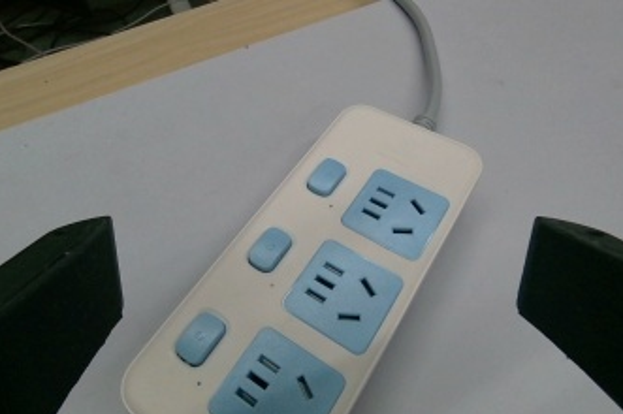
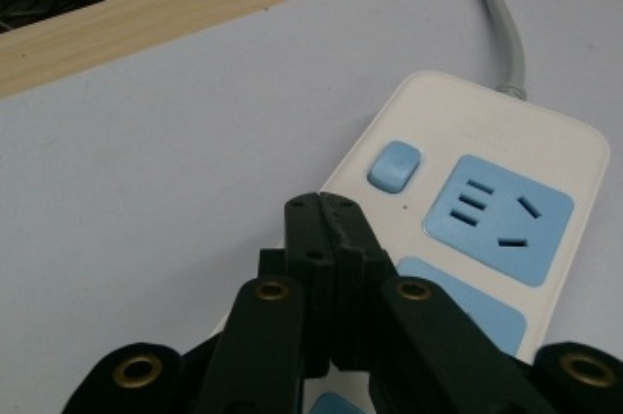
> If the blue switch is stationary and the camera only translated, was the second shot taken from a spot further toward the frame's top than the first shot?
No
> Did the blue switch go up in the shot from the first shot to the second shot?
Yes
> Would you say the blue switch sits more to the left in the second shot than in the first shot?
No
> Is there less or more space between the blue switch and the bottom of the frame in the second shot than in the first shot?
More
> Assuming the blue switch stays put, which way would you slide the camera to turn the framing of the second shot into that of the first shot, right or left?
Right
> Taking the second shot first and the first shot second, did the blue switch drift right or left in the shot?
Left
